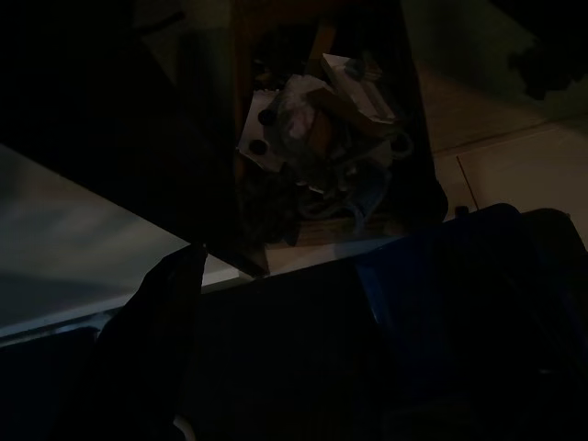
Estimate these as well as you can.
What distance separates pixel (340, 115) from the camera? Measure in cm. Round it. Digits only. 55
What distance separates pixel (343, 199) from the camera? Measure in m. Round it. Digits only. 0.54
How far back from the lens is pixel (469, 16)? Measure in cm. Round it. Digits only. 77
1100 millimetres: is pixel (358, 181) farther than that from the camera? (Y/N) N
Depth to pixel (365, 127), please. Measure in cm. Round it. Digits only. 54
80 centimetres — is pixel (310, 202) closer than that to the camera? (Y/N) Y
